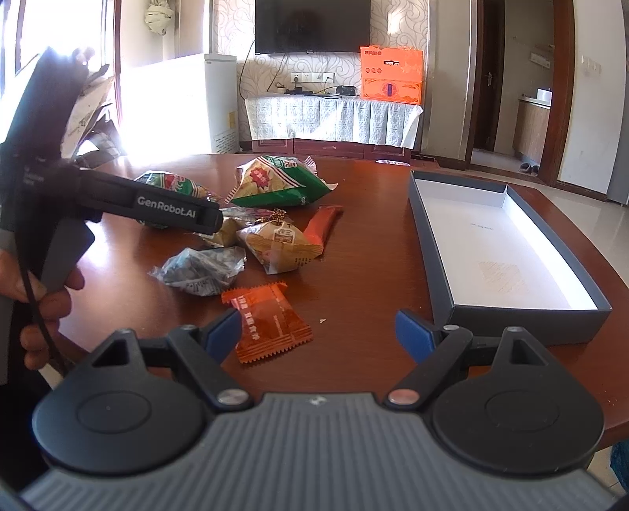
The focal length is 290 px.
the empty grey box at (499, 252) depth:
1.0ft.
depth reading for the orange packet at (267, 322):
0.7ft.
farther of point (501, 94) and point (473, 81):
Point (501, 94).
